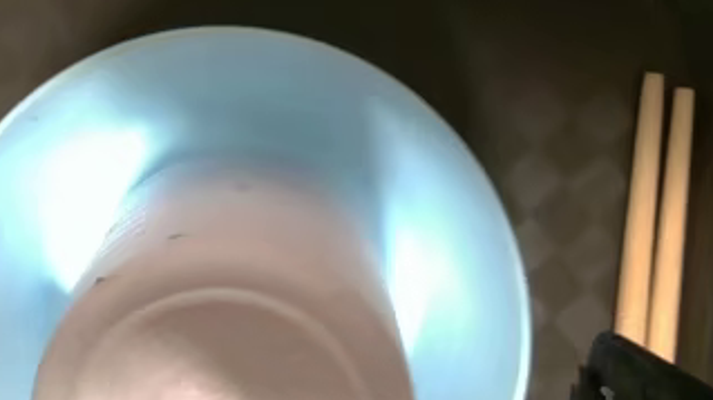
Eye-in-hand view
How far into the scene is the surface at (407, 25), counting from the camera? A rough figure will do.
19 cm
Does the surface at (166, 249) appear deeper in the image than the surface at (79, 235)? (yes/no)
no
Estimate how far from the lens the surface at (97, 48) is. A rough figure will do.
18 cm
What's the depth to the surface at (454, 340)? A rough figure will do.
16 cm
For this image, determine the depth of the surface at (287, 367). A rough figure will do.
10 cm
